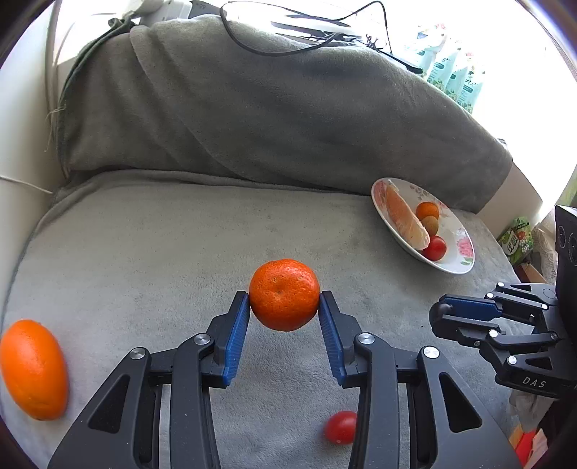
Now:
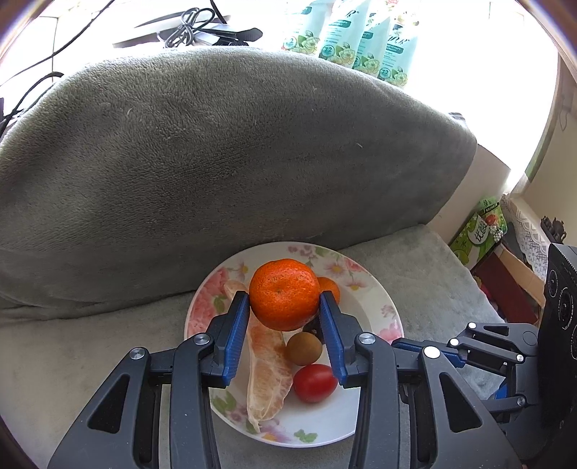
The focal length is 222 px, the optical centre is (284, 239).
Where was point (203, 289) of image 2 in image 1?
[375, 185]
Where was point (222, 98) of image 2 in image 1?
[418, 96]
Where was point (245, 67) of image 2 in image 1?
[425, 87]
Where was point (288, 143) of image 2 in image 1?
[430, 125]
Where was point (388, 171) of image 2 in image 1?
[462, 158]
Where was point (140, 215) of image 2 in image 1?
[376, 126]
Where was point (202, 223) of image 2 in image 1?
[389, 146]
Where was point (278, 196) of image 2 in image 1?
[418, 149]
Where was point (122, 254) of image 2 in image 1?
[349, 143]
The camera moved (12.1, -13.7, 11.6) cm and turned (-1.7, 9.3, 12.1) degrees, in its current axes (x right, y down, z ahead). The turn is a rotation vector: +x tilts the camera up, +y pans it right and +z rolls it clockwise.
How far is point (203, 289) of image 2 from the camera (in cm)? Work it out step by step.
Same point in image 1: (375, 185)
Lens distortion: too large to triangulate
Estimated depth ≈ 16.5 cm
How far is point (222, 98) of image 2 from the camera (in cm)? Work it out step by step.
Same point in image 1: (418, 96)
Lens distortion: too large to triangulate
Estimated depth ≈ 9.1 cm
